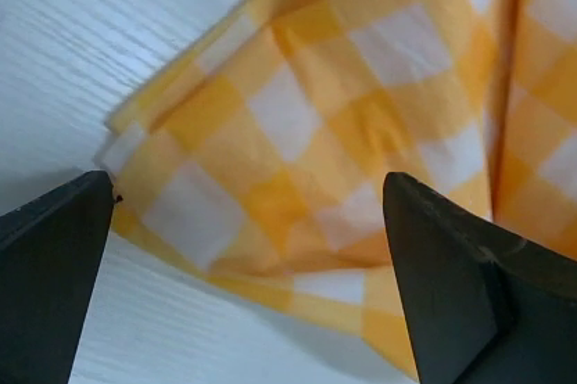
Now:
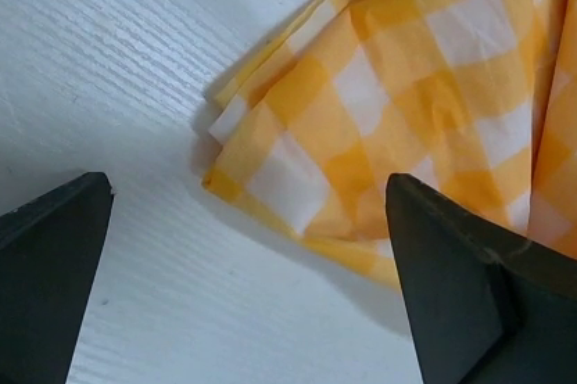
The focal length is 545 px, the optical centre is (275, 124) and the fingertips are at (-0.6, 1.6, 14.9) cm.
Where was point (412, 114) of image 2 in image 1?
[348, 136]
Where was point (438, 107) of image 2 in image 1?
[376, 129]
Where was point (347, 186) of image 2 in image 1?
[272, 216]
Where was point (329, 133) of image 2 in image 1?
[245, 160]
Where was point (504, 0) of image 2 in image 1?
[431, 16]
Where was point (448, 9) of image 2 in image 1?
[372, 25]
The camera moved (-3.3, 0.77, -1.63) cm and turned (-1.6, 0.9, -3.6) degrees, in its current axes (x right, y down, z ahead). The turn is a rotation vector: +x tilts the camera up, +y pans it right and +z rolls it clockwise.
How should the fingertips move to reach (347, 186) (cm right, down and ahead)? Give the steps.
Match in image 1: (272, 216)
Lens distortion: small
Corrected for the turn = (272, 216) rotated by (1.6, -0.9, 3.6) degrees = (258, 200)
Disparity in x = 258 - 347 = -89 px
Pixels from centre = 258 - 275 = -17 px
Depth = (focal length * move right - pixels from centre * move ahead) / disparity = (545 * (-3.3) - (-17) * (-1.63)) / (-89) = (-1798.5 - 27.71) / (-89) = -1826.21 / (-89) = 20.5 cm
Right of the camera = (x - centre x) * depth / focal length = (347 - 275) * 20.5 / 545 = 2.7 cm
Down from the camera = (y - centre y) * depth / focal length = (186 - 124) * 20.5 / 545 = 2.3 cm
From the fingertips = (right, down, depth) - fingertips = (2.7, 2.3, 20.5) - (-0.6, 1.6, 14.9) = (3.3, 0.7, 5.6) cm
Would the fingertips close on that exact spot? no
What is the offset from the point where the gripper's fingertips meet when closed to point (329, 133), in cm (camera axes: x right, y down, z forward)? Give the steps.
Match in image 1: (245, 160)
Lens distortion: small
Corrected for the turn = (245, 160) rotated by (1.6, -0.9, 3.6) degrees = (235, 143)
Disparity in x = 235 - 329 = -94 px
Pixels from centre = 235 - 275 = -40 px
Depth = (focal length * move right - pixels from centre * move ahead) / disparity = (545 * (-3.3) - (-40) * (-1.63)) / (-94) = (-1798.5 - 65.2) / (-94) = -1863.7 / (-94) = 19.8 cm
Right of the camera = (x - centre x) * depth / focal length = (329 - 275) * 19.8 / 545 = 2.0 cm
Down from the camera = (y - centre y) * depth / focal length = (133 - 124) * 19.8 / 545 = 0.3 cm
From the fingertips = (right, down, depth) - fingertips = (2.0, 0.3, 19.8) - (-0.6, 1.6, 14.9) = (2.6, -1.3, 4.9) cm
Would the fingertips close on that exact spot? no
